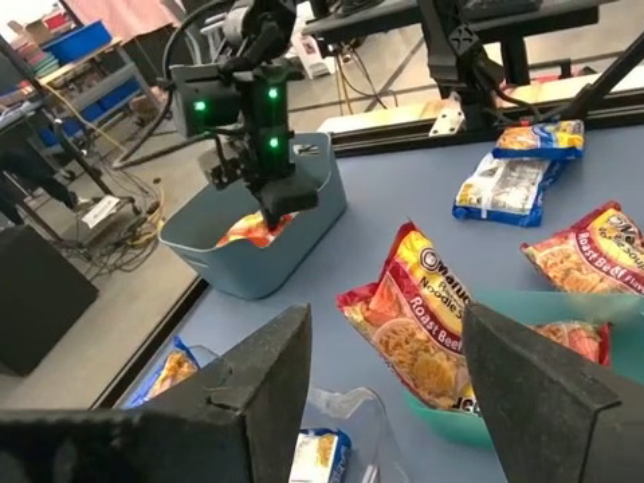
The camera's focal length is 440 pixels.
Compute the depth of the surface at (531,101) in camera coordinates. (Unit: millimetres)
Maybe 713mm.
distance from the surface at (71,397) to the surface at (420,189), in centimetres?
They're about 207.8cm apart.
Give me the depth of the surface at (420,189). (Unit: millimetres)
About 670mm.
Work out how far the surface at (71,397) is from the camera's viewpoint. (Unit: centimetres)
Roughly 206.5cm from the viewpoint.
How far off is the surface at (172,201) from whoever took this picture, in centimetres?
About 333.8cm.
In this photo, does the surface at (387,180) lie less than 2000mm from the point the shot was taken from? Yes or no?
yes
